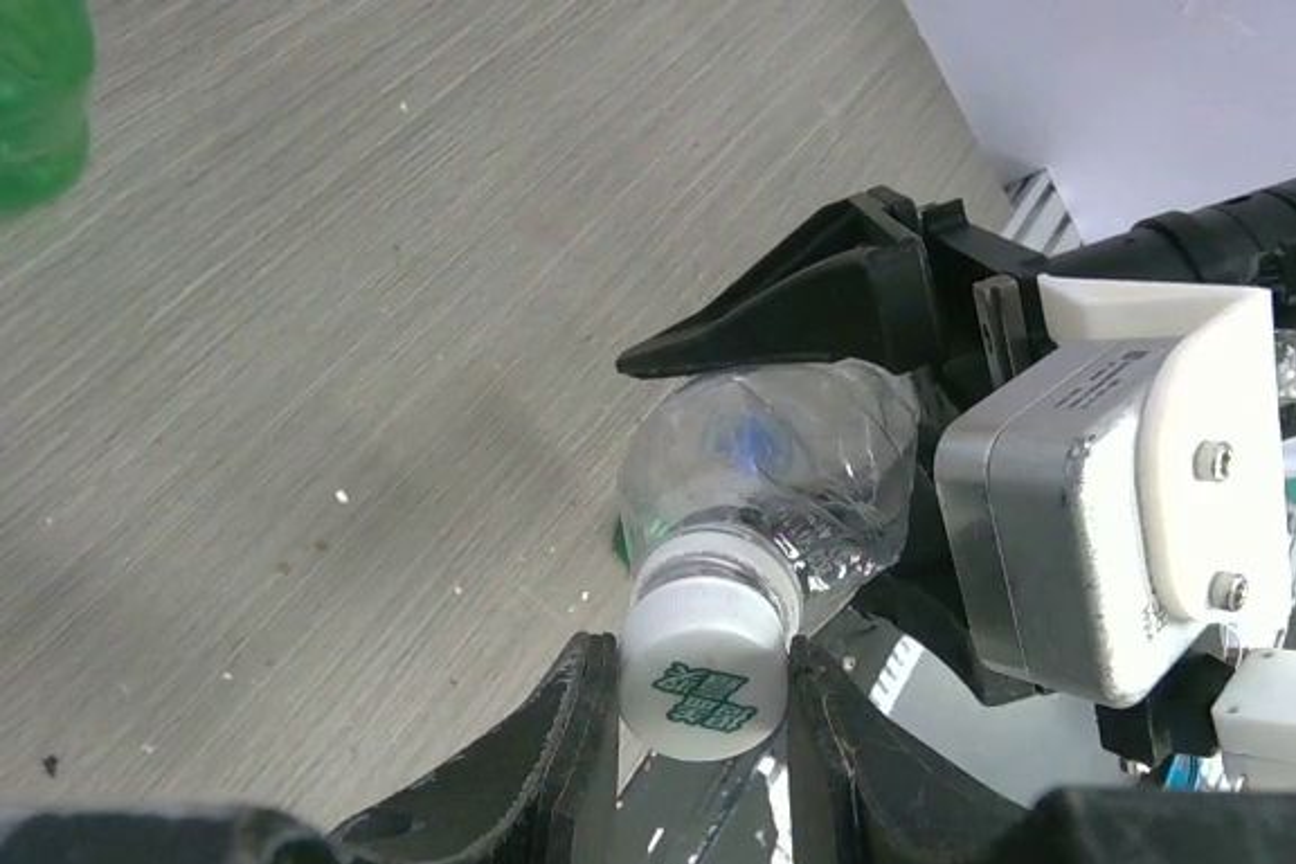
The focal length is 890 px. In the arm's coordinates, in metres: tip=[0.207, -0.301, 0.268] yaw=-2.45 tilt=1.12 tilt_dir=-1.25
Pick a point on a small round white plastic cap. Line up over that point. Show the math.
Small round white plastic cap: pixel (703, 640)
Where the gripper would land: (320, 648)
Offset right in the image ≈ -0.011 m (measured parallel to the ground, though from here the point appears right of the landing spot)
Offset up in the image ≈ 0.003 m
Image right, in the arm's axes = (cos(yaw), sin(yaw)) = (cos(-2.45), sin(-2.45)) = (-0.770, -0.638)
Image up, in the arm's axes = (-sin(yaw), cos(yaw)) = (0.638, -0.770)
Move = offset right × image right + offset up × image up = -0.011 × (-0.770, -0.638) + 0.003 × (0.638, -0.770) = (0.010, 0.005) m
Goal = tip + move = (0.207, -0.301) + (0.010, 0.005) = (0.217, -0.296) m
Length of the move = √(0.010² + 0.005²) = 0.011 m
Lined up already (within 0.02 m)? 0.011 < 0.02, so yes
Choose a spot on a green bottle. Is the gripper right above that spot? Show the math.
Green bottle: pixel (48, 43)
Where the gripper would land: (320, 648)
Offset right in the image ≈ -0.099 m
Offset up in the image ≈ 0.149 m
Image right, in the arm's axes = (cos(yaw), sin(yaw)) = (cos(-2.45), sin(-2.45)) = (-0.770, -0.638)
Image up, in the arm's axes = (-sin(yaw), cos(yaw)) = (0.638, -0.770)
Move = offset right × image right + offset up × image up = -0.099 × (-0.770, -0.638) + 0.149 × (0.638, -0.770) = (0.171, -0.052) m
Goal = tip + move = (0.207, -0.301) + (0.171, -0.052) = (0.378, -0.353) m
Length of the move = √(0.171² + (-0.052)²) = 0.179 m
Lined up (within 0.02 m)? 0.179 ≥ 0.02, so no
